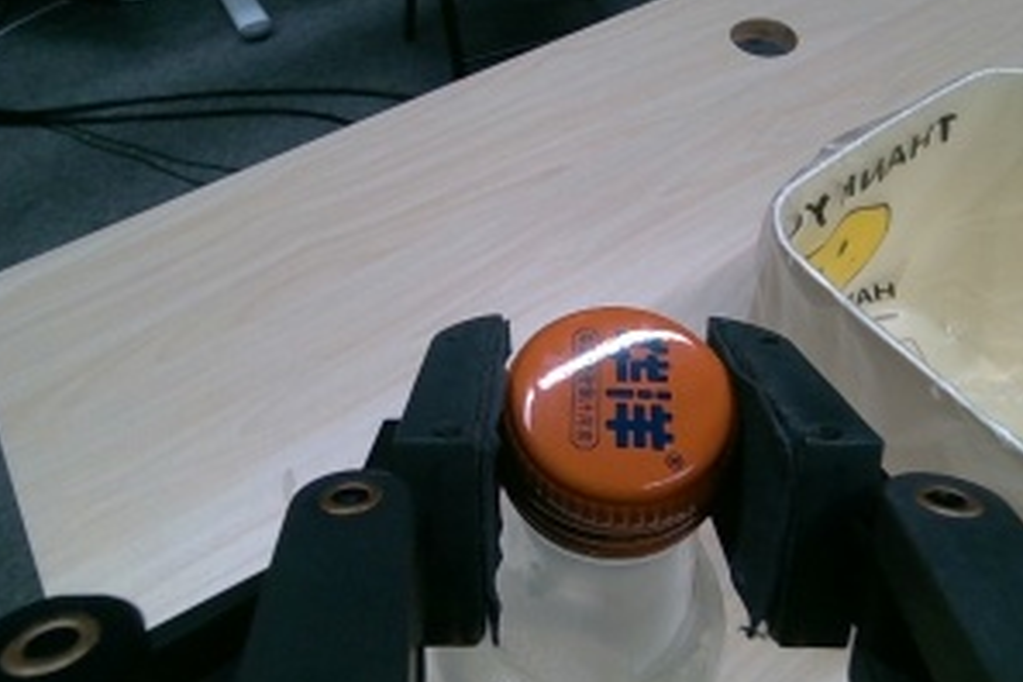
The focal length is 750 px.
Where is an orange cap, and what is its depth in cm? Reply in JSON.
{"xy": [618, 421], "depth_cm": 8.7}
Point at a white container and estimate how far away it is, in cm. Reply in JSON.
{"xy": [1017, 270], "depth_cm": 34.8}
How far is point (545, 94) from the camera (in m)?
0.521
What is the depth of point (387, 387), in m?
0.388
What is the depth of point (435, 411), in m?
0.081
